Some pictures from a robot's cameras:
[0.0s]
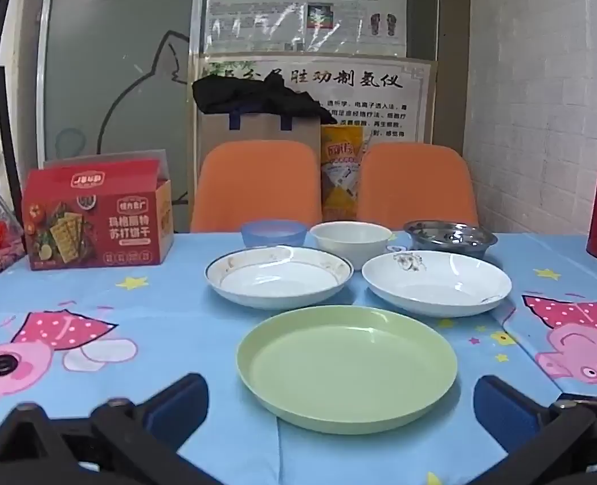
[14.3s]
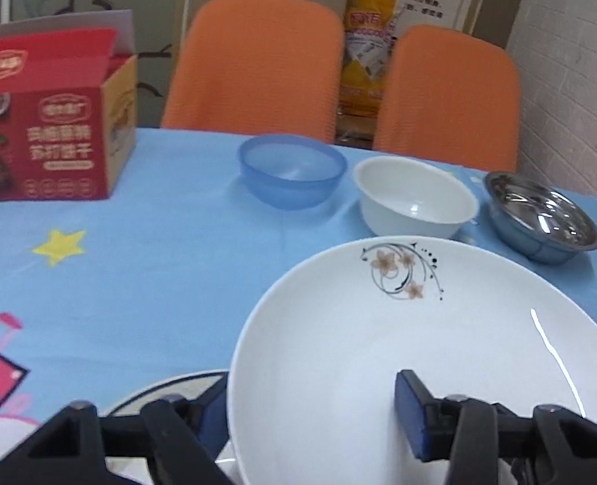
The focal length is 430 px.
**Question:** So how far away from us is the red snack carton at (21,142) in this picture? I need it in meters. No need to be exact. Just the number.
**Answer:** 0.32

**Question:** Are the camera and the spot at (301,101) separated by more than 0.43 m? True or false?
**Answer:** true

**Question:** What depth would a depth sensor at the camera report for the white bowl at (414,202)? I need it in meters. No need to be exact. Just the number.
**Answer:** 0.42

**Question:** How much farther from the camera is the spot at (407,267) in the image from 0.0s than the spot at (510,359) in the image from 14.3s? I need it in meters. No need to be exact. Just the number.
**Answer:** 0.38

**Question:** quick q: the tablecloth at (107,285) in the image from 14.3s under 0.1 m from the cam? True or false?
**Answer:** false

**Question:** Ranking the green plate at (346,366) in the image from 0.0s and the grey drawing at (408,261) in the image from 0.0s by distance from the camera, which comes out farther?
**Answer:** grey drawing

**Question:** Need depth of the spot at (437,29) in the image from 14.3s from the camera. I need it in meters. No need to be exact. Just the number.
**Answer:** 0.88

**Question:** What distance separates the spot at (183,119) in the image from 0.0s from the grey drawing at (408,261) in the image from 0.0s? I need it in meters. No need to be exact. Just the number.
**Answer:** 1.34

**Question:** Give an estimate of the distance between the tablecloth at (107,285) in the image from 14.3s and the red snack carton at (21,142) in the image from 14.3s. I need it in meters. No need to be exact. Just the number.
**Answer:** 0.17

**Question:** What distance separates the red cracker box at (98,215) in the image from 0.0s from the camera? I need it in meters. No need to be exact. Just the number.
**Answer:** 0.58

